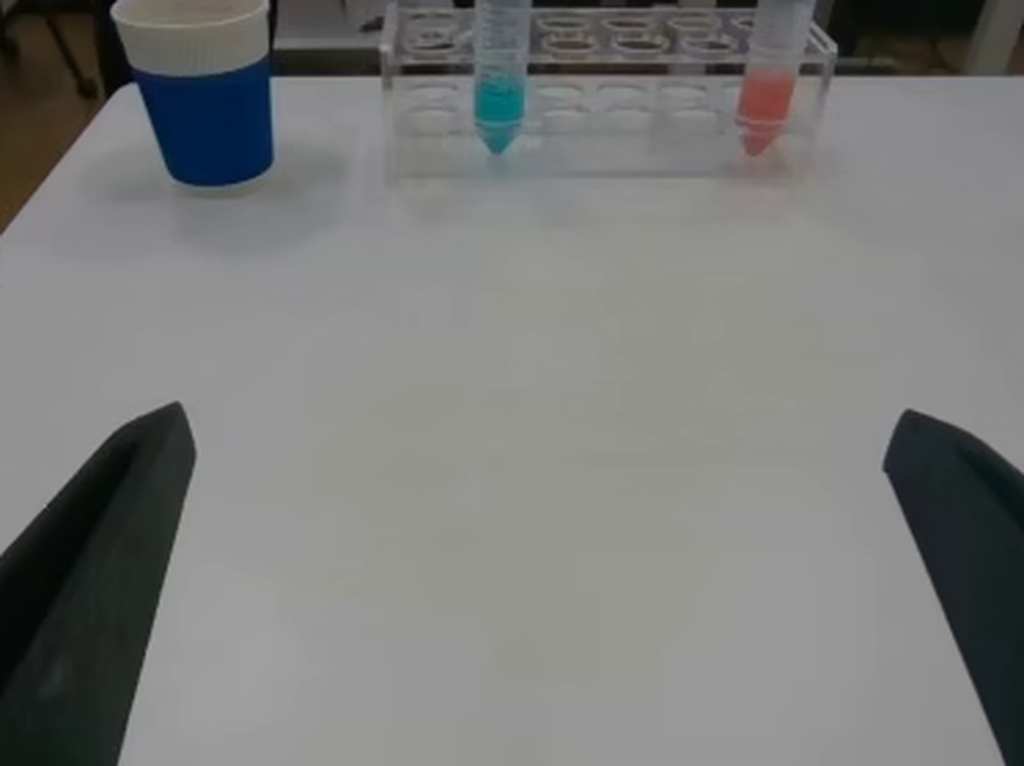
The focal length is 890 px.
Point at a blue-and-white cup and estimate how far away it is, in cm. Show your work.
Position in the image: (196, 37)
Endpoints: (138, 87), (267, 82)
Size in pixels = sqrt((267 - 138)^2 + (87 - 82)^2) = 129 px
True size: about 6.4 cm
Depth = focal length * true size / size in pixels = 890 * 6.4 / 129 = 44.2 cm
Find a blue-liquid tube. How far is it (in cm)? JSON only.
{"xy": [495, 89], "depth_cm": 47.3}
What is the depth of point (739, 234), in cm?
45.8
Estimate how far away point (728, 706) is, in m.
0.257
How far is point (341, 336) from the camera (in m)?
0.390
